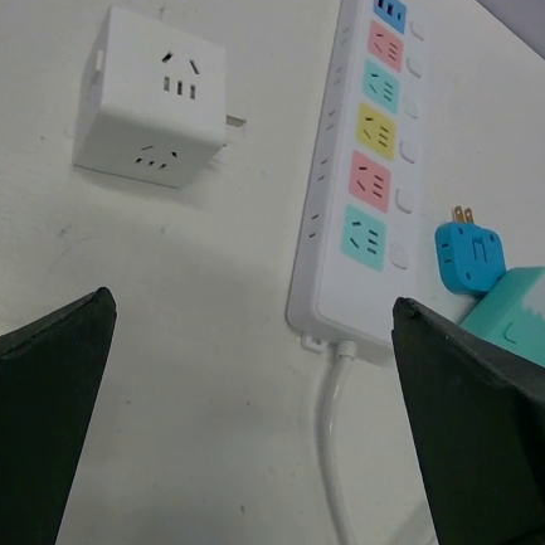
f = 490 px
> To slide the blue plug away from the centre of the photo, which side of it should I push, right or left?
left
> Plotting raw top-origin pixel (x, y) centers on a standard y-up chart, which point sits nearer the chart's top, the blue plug or the white cube socket adapter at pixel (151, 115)?
the blue plug
> A guess about which side of the white cube socket adapter the blue plug is on turned out incorrect. Which side was guessed, left or right?
left
> If this photo were printed as a transparency, would the white cube socket adapter appear on the right or left when viewed face-down?
right
> Suppose the image is rotated 180 degrees. Which of the white cube socket adapter or the blue plug would end up nearer the top edge?
the blue plug
